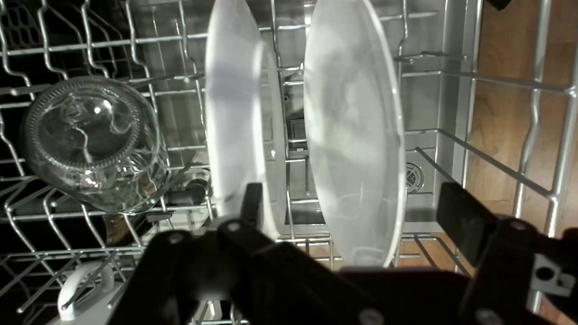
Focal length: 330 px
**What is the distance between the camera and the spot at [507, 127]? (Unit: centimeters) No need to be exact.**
That's 88 centimeters.

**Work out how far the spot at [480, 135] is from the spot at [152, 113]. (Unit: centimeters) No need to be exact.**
Estimated: 90 centimeters.

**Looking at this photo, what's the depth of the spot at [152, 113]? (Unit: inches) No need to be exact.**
Depth: 9 inches.

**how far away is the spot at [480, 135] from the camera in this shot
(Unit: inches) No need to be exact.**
Looks like 35 inches.

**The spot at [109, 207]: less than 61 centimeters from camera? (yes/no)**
yes

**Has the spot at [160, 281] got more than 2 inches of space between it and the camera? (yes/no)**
yes

